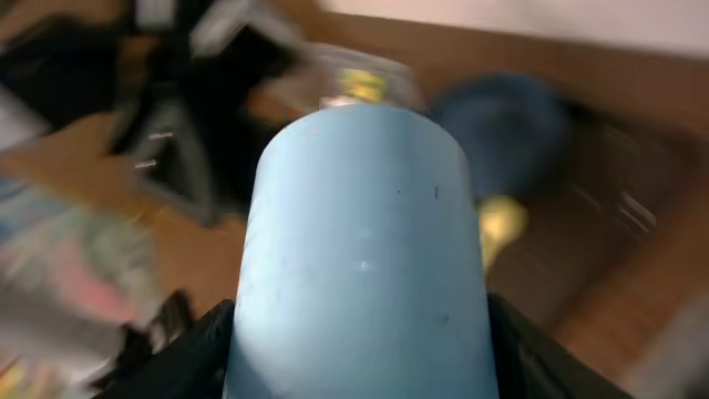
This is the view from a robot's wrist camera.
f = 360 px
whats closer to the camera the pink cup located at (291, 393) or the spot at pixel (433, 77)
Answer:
I can't tell, because I don't see any pink cup.
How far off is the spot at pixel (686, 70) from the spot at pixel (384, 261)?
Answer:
~49.4cm
